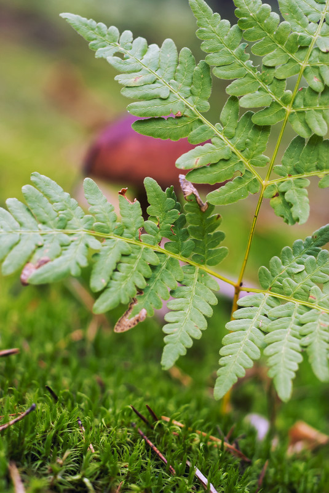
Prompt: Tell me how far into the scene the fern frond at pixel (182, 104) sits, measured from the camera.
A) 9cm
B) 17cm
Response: B) 17cm

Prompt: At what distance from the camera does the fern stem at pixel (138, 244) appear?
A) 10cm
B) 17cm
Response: B) 17cm

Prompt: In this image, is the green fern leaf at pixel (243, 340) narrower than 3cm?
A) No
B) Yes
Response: B) Yes

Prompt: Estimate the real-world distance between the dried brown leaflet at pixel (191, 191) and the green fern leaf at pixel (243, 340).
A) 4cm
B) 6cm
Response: B) 6cm

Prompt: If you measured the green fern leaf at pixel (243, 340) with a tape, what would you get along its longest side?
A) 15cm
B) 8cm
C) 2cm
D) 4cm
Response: D) 4cm

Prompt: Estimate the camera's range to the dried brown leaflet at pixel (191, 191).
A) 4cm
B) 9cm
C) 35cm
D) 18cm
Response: D) 18cm

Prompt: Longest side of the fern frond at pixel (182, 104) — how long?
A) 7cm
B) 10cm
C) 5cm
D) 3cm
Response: B) 10cm

